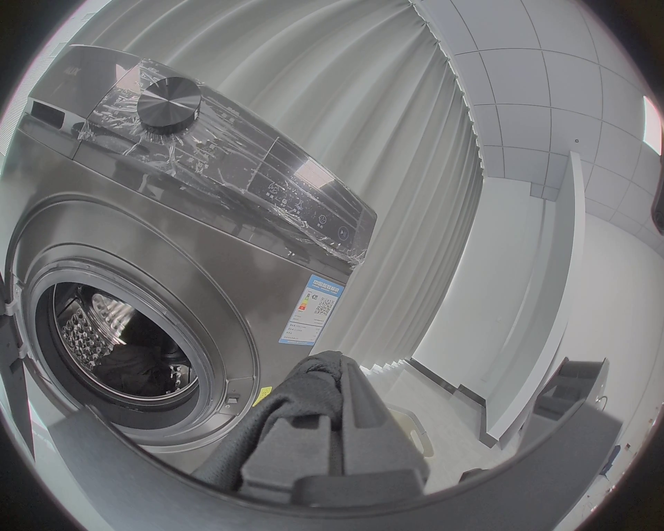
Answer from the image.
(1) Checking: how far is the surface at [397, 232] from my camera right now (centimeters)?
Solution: 101.2
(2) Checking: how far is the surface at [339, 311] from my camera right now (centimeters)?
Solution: 104.0
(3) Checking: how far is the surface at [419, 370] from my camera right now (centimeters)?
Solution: 198.9
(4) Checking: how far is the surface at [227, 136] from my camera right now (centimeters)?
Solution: 13.3
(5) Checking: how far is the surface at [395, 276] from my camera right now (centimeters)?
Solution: 115.9
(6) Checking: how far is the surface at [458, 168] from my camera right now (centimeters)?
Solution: 130.8
